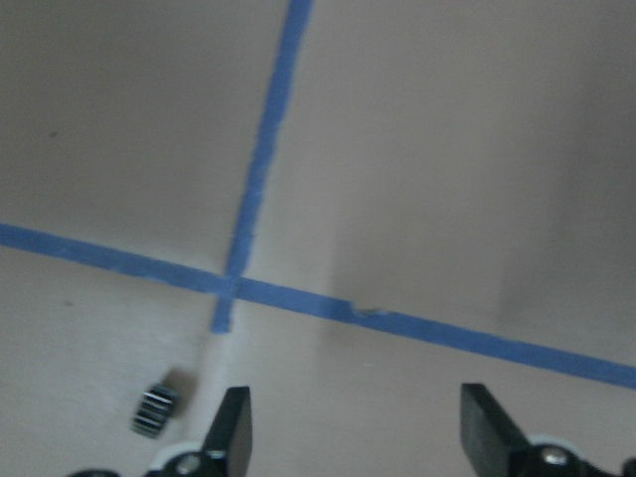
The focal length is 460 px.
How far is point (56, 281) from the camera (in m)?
0.21
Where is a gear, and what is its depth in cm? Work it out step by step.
Location: (156, 408)
Opposite edges: (142, 435), (166, 387)
Span in pixels = √((166 − 142)² + (435 − 387)²) = 54 px
True span ≈ 2.5 cm
Distance = focal length × true span ÷ span in pixels = 460 × 2.5 ÷ 54 = 21.3 cm
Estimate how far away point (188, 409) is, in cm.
21.3
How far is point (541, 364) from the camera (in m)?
0.21
